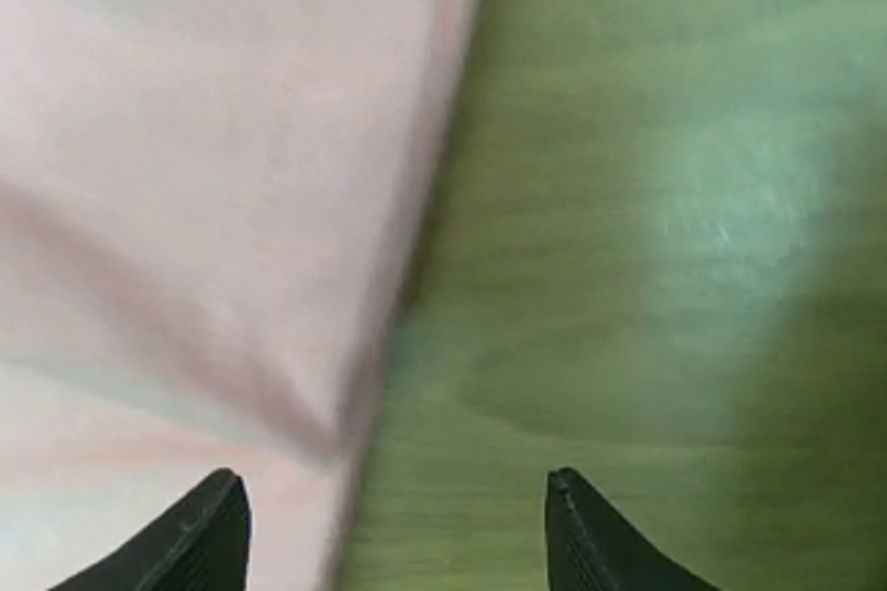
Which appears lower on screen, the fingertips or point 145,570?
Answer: point 145,570
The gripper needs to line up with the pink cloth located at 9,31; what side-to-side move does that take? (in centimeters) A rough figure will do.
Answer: left by 6 centimeters
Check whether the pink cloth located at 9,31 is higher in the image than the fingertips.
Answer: yes
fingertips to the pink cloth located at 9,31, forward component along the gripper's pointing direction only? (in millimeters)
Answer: 68 millimeters
